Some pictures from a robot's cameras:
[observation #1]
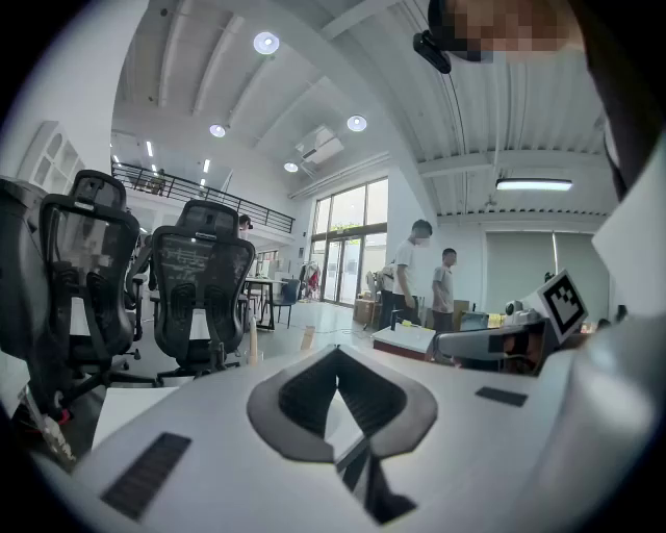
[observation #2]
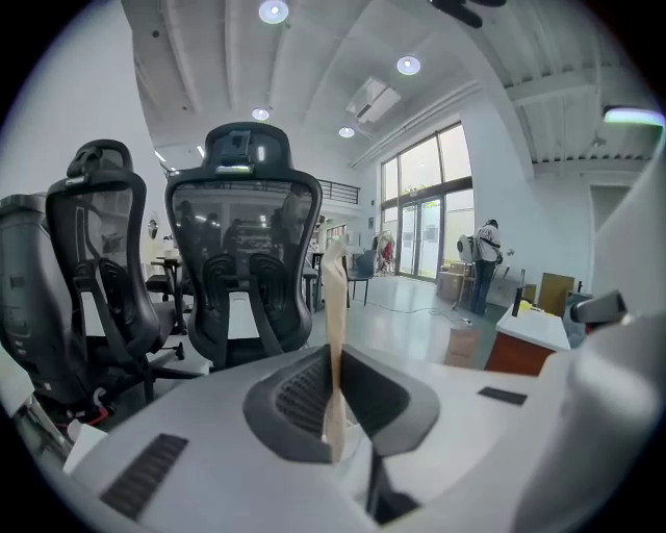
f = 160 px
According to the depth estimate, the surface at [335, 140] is 17 feet from the camera.
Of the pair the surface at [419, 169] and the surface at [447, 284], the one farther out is the surface at [419, 169].
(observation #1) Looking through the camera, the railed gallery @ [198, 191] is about 13 feet away.
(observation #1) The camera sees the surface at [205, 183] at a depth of 14 feet.
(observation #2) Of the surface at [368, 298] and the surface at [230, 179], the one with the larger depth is the surface at [368, 298].
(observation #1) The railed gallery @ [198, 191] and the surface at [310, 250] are 15 feet apart.
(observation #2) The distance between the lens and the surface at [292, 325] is 2 feet.
